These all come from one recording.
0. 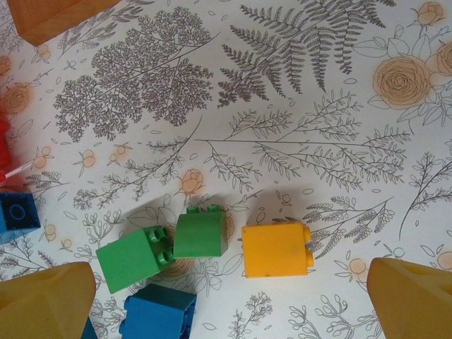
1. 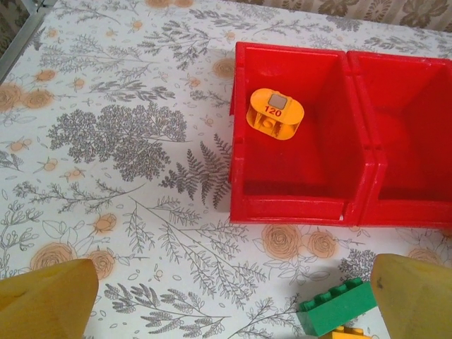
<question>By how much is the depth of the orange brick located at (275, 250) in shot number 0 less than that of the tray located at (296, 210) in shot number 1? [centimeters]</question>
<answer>8.0 centimetres</answer>
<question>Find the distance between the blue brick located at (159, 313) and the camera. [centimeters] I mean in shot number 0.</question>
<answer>17.6 centimetres</answer>
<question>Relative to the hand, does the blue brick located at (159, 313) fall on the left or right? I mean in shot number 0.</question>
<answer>Left</answer>
